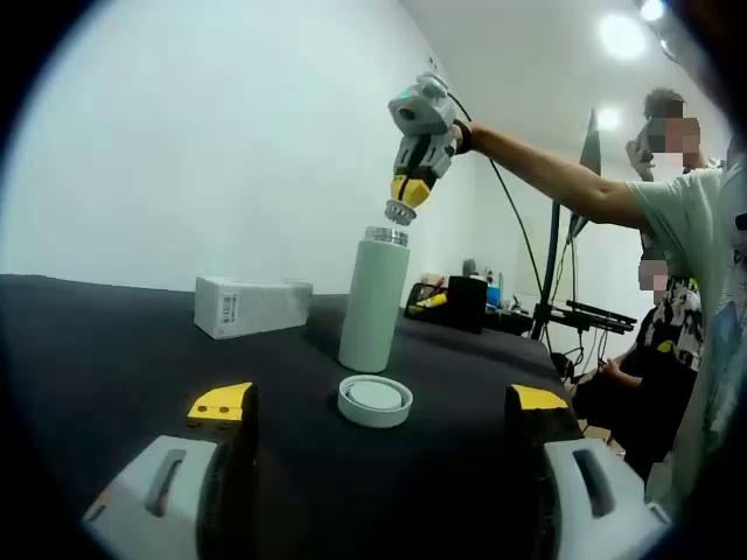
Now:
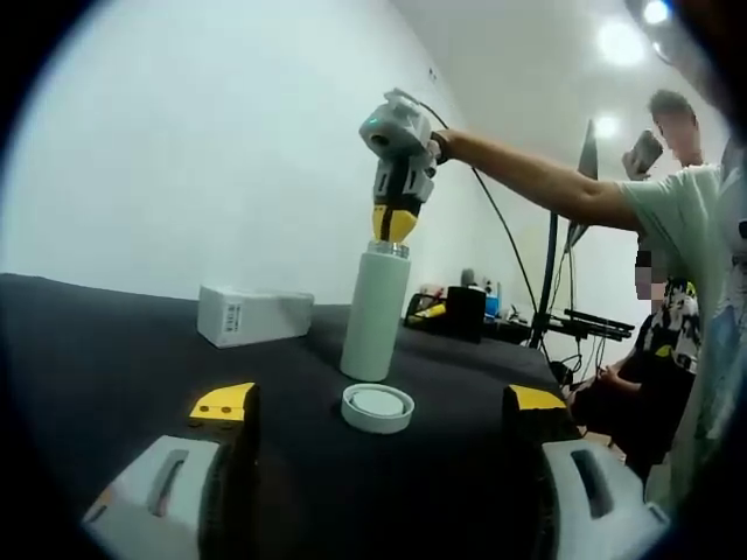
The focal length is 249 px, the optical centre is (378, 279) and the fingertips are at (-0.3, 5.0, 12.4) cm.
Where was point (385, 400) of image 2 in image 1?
[382, 392]
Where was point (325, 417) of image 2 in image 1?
[321, 409]
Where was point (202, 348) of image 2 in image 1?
[200, 341]
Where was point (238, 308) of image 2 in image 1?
[234, 299]
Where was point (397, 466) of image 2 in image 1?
[394, 462]
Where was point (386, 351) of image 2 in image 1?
[385, 342]
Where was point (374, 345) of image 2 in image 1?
[372, 336]
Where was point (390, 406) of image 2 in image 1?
[388, 399]
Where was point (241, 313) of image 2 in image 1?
[237, 303]
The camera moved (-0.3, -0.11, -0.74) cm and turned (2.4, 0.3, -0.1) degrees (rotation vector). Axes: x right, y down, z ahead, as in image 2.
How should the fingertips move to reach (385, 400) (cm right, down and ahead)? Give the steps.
Match in image 1: (382, 392)
Lens distortion: small
With the camera's turn undone = (382, 392) rotated by (-2.4, -0.3, 0.1) degrees = (381, 405)
Parallax in y = 405 - 400 = 5 px, too small to triangulate
Depth: about 20.2 cm
Right of the camera: about 0.6 cm
Down from the camera: about 10.7 cm
Offset = (right, down, depth) - fingertips = (0.6, 10.7, 20.2) - (-0.3, 5.0, 12.4) = (0.9, 5.7, 7.8) cm
Is that point where the fingertips would close? no
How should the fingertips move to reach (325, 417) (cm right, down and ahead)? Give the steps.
Match in image 1: (321, 409)
Lens distortion: too large to triangulate
Depth: about 17.9 cm
Right of the camera: about -4.4 cm
Down from the camera: about 11.3 cm
Offset = (right, down, depth) - fingertips = (-4.4, 11.3, 17.9) - (-0.3, 5.0, 12.4) = (-4.1, 6.3, 5.5) cm
Is that point where the fingertips would close? no
